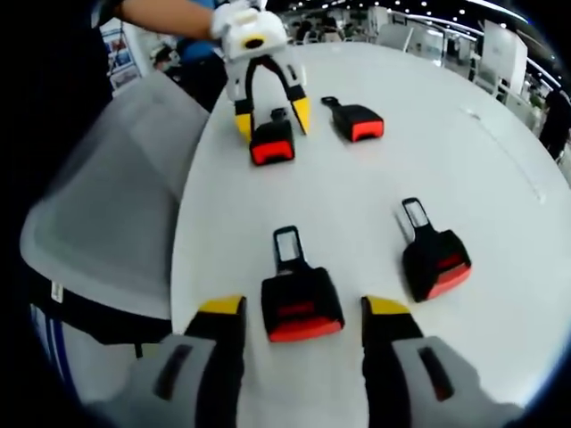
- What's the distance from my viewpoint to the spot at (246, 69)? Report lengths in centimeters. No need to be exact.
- 18 centimeters
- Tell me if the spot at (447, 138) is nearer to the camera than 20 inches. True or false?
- true
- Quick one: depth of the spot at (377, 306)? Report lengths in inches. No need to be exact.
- 3 inches
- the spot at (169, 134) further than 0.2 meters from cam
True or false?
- true
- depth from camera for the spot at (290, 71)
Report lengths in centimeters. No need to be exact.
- 19 centimeters
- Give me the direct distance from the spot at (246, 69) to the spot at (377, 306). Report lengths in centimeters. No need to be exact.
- 28 centimeters
